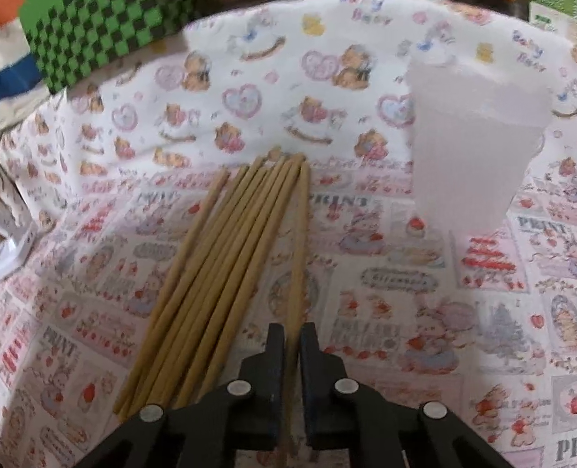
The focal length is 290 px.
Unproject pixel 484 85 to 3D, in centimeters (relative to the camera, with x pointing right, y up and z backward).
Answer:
(14.4, 11.5, -15.6)

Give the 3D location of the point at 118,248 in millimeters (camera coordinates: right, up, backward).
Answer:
(-147, -10, -216)

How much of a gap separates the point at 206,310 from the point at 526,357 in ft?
0.590

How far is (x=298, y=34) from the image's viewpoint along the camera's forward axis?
177mm

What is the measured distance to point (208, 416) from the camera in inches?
2.31

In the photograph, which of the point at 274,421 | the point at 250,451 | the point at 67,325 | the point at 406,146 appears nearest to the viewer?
the point at 274,421

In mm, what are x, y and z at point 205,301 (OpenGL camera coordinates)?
(-48, -38, -156)

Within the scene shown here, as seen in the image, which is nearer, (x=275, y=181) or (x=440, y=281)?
(x=440, y=281)

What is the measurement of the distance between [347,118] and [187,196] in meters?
0.156

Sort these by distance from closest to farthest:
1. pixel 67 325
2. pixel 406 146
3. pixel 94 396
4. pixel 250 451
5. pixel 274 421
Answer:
pixel 274 421 < pixel 250 451 < pixel 94 396 < pixel 67 325 < pixel 406 146

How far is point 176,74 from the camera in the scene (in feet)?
0.698

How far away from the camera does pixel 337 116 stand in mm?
222

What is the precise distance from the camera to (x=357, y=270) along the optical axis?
0.163 metres

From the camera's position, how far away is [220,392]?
69 millimetres

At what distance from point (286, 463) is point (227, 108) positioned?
0.852 feet

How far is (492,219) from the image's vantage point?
0.157m

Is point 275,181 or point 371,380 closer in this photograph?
point 371,380

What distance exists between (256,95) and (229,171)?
0.079m

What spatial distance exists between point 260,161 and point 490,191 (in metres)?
0.195

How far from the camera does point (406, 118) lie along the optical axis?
0.686 ft

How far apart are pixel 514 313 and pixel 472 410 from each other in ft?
0.208

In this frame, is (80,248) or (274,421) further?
(80,248)

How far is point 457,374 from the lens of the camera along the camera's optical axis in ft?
0.352
